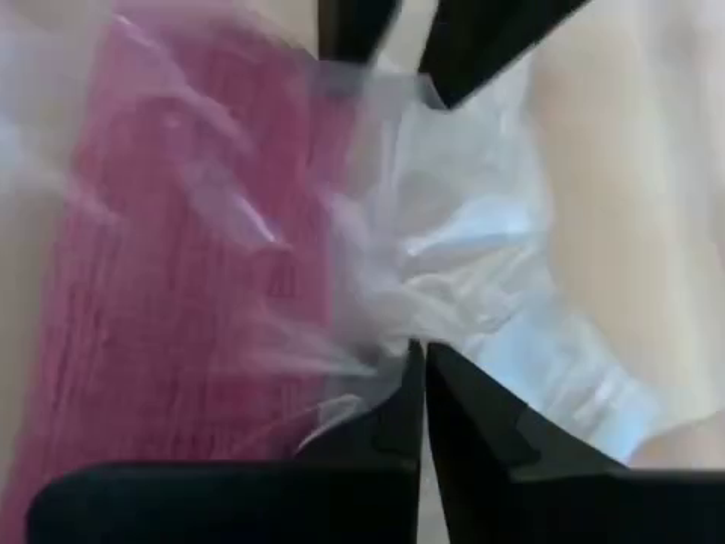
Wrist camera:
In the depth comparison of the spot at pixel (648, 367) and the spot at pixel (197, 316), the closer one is the spot at pixel (197, 316).
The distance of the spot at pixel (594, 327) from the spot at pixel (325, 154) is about 83 mm.
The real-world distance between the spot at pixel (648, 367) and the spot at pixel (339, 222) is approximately 96 mm.
